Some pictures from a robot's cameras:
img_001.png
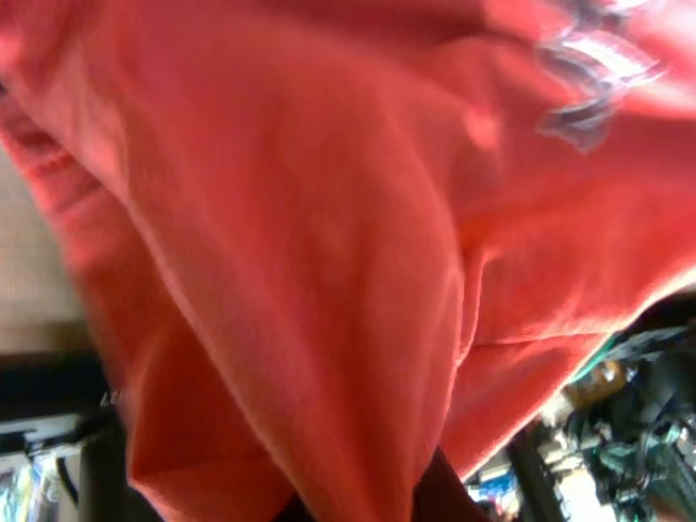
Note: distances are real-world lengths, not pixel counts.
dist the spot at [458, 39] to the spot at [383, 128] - 3.5 centimetres
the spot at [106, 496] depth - 24.0 centimetres
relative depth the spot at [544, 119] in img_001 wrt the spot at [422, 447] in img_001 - 10.1 centimetres
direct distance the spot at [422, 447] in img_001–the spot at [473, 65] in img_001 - 12.4 centimetres
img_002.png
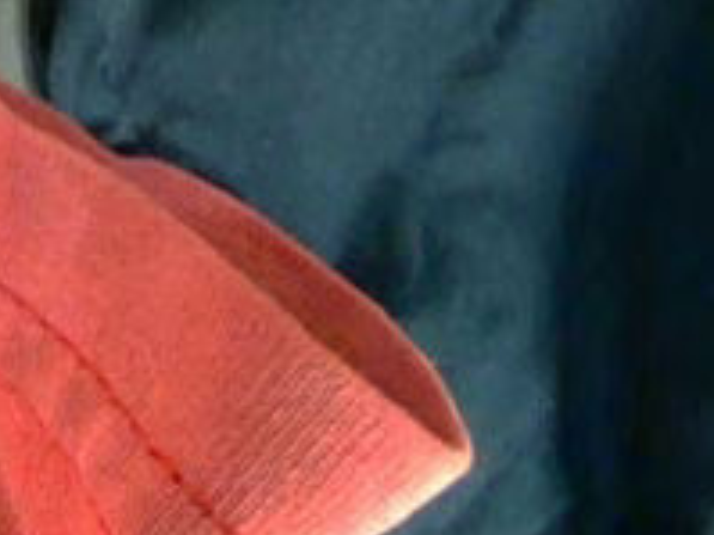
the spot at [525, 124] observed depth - 19.6 centimetres
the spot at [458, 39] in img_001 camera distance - 14.1 centimetres
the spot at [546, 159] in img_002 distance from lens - 19.8 centimetres
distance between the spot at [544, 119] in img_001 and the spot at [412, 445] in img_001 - 14.4 centimetres
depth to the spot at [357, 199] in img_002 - 18.1 centimetres
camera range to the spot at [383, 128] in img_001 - 14.9 centimetres
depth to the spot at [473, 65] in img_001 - 14.9 centimetres
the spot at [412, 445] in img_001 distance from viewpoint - 7.2 centimetres
